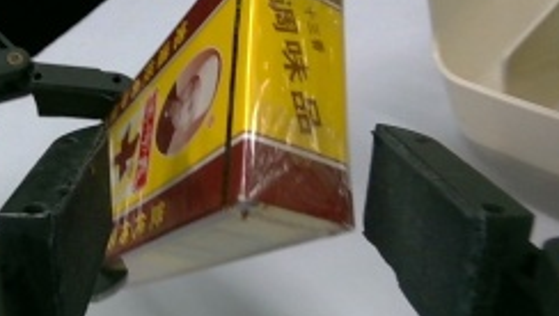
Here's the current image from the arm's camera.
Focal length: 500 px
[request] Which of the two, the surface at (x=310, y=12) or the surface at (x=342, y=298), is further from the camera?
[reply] surface at (x=342, y=298)
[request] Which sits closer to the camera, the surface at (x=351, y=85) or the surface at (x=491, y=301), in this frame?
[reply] surface at (x=491, y=301)
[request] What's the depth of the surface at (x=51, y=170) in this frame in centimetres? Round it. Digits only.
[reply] 8
